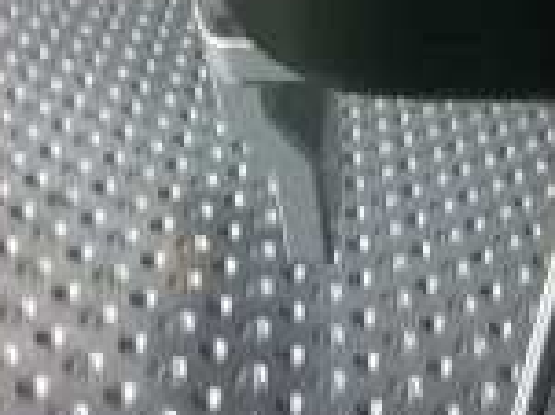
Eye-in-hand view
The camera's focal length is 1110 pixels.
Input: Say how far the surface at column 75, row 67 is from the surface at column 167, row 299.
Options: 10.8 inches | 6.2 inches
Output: 6.2 inches
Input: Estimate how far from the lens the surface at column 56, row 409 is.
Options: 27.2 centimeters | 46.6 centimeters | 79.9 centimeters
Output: 27.2 centimeters
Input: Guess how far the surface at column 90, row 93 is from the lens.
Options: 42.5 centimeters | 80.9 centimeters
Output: 42.5 centimeters
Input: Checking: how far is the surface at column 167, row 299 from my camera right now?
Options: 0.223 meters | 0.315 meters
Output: 0.315 meters
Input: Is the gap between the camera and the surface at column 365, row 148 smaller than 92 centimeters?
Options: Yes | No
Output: Yes
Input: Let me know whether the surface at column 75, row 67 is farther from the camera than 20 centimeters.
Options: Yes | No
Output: Yes
